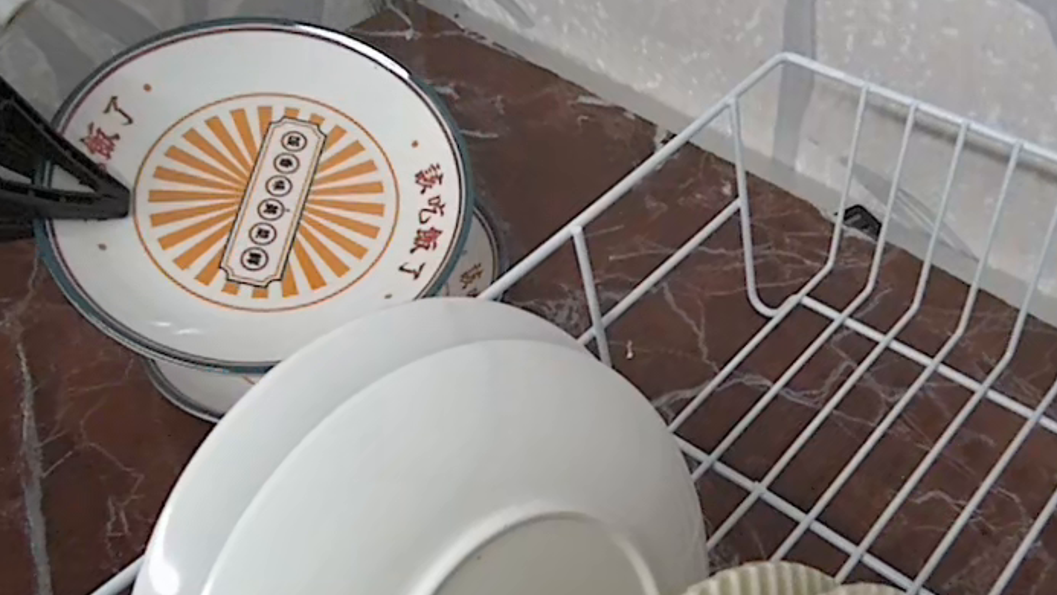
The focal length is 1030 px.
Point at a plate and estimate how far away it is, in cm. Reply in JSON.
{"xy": [289, 154], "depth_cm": 54.3}
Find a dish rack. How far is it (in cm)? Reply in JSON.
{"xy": [1010, 389], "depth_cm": 51.5}
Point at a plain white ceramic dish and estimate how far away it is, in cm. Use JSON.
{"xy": [472, 530], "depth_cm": 28.6}
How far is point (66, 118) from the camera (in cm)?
49.6
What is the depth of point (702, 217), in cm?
62.0
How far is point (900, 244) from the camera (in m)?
0.620
